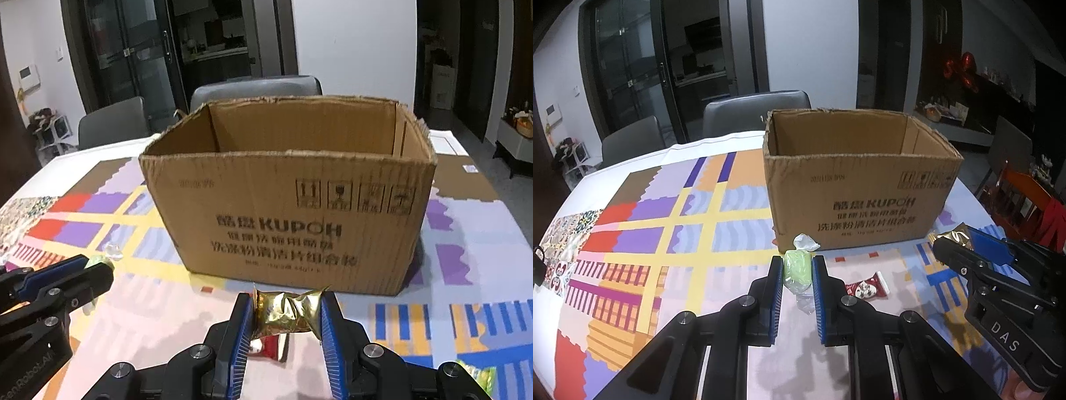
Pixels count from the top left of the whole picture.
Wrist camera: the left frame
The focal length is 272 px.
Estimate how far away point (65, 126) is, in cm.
152.8
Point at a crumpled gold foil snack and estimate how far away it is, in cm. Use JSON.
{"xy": [286, 312], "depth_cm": 10.8}
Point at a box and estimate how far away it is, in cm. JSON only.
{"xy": [288, 205], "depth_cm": 19.5}
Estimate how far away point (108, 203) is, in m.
0.449
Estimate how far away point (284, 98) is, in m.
0.279
